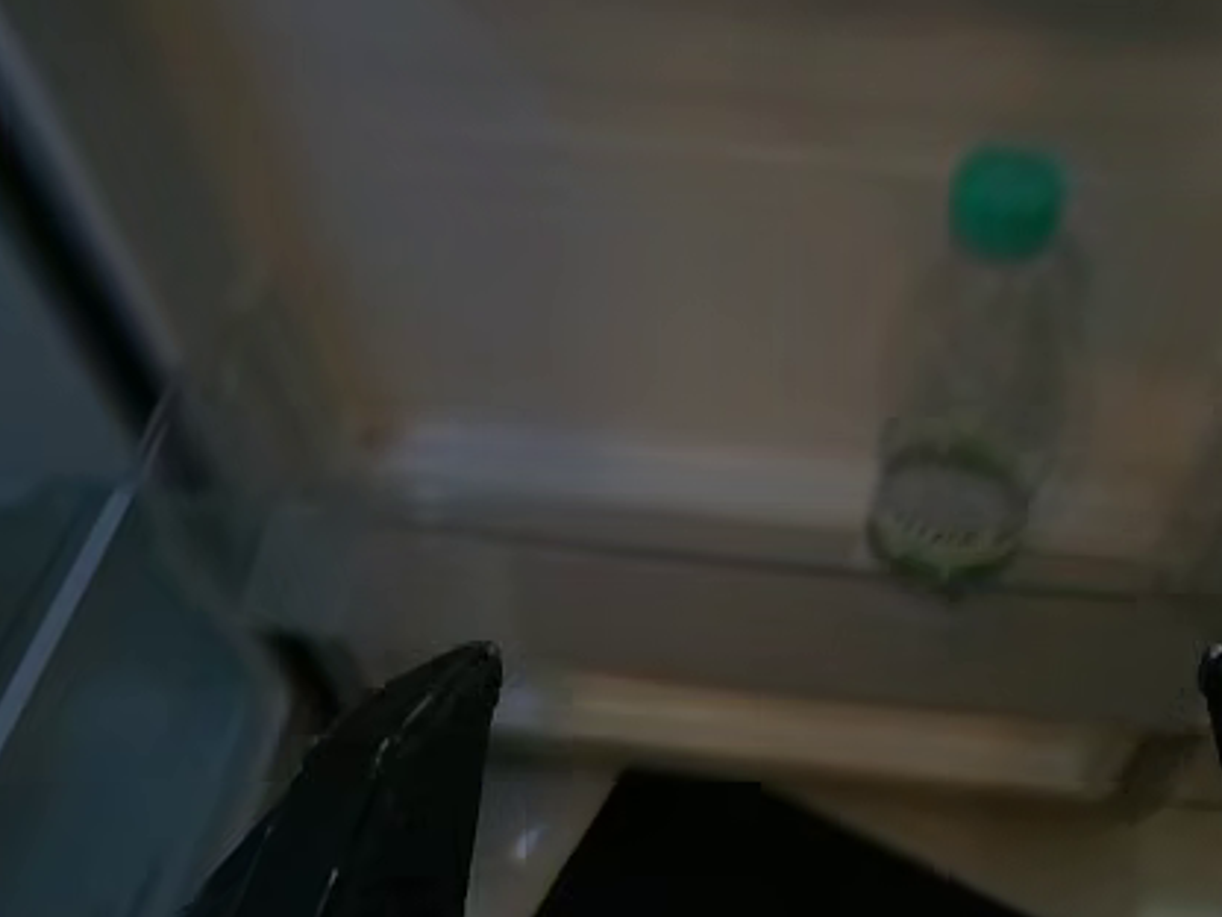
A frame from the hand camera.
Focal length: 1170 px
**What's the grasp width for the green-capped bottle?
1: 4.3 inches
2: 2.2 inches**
2

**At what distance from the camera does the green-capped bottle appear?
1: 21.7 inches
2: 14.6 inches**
2

